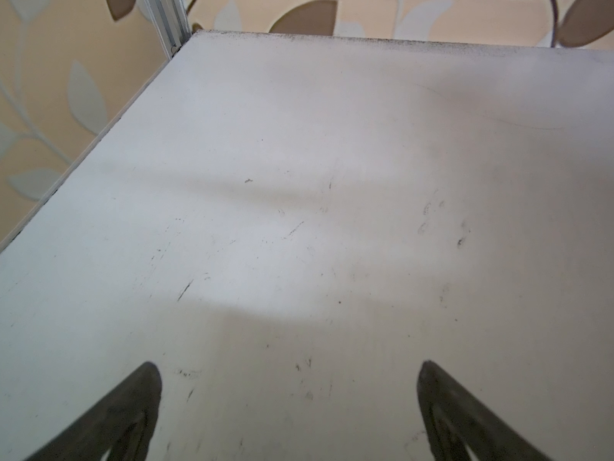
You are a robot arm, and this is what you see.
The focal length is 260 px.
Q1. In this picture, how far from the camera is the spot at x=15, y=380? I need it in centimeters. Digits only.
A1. 13.0

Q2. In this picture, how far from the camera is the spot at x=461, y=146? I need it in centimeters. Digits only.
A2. 22.6

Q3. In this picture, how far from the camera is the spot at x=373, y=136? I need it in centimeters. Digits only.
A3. 23.4

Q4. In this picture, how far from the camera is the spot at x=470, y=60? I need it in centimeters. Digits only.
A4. 30.4

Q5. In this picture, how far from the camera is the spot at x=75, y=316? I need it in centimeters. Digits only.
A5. 14.9

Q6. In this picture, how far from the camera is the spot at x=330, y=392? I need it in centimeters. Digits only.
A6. 13.1

